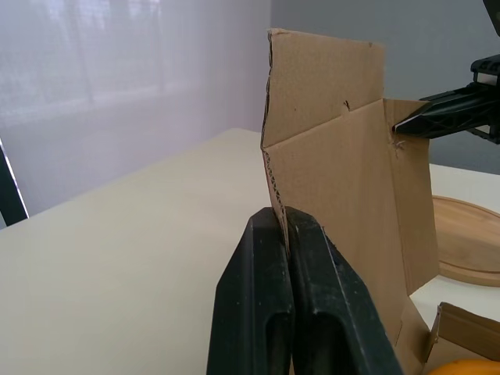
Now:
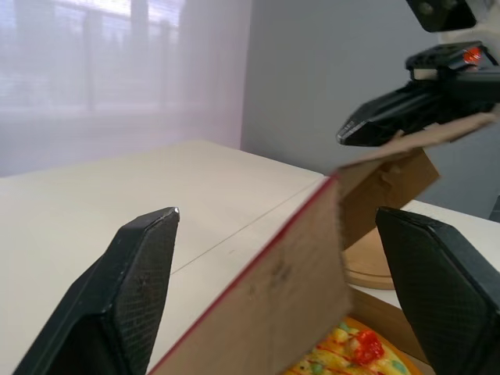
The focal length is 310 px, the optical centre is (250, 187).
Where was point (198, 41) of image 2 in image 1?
[222, 27]
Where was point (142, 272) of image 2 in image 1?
on the gripper
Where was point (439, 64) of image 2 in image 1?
moved
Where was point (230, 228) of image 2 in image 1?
hidden
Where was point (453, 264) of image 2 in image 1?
on the gripper
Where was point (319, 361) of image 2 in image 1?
out of view
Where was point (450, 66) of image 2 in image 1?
moved
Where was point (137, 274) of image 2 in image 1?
on the gripper
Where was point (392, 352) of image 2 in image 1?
out of view
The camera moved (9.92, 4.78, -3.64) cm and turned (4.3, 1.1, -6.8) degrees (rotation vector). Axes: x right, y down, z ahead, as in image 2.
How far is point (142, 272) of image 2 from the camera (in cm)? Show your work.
Same point in image 1: it moves with the camera, so can't triangulate
Estimated depth ~ 6.9 cm
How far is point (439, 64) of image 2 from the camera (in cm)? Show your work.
Same point in image 1: it moved, so can't triangulate
Estimated depth ~ 17.6 cm
